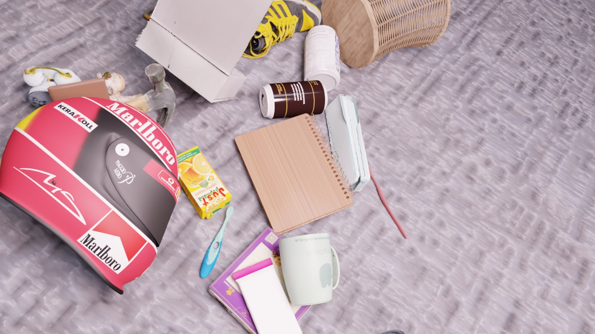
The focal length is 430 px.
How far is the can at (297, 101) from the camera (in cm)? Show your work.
Opposite edges: (258, 101), (327, 96)
Real size parallel to the image plane ≈ 14.2 cm
Size in the image = √((327 - 258)² + (101 - 96)²) = 69 px
Distance = focal length · real size / size in the image = 430 · 14.2 / 69 = 88.5 cm
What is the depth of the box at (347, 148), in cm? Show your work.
Opposite edges: (339, 94), (357, 192)
Real size parallel to the image plane ≈ 20.1 cm
Size in the image = √((357 - 339)² + (192 - 94)²) = 100 px
Distance = focal length · real size / size in the image = 430 · 20.1 / 100 = 86.4 cm
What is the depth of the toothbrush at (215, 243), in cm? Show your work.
Opposite edges: (231, 205), (202, 278)
Real size parallel to the image plane ≈ 13.5 cm
Size in the image = √((231 - 202)² + (278 - 205)²) = 79 px
Distance = focal length · real size / size in the image = 430 · 13.5 / 79 = 73.5 cm
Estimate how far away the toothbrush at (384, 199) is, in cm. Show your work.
Opposite edges: (369, 172), (405, 239)
Real size parallel to the image plane ≈ 15.3 cm
Size in the image = √((405 - 369)² + (239 - 172)²) = 76 px
Distance = focal length · real size / size in the image = 430 · 15.3 / 76 = 86.6 cm
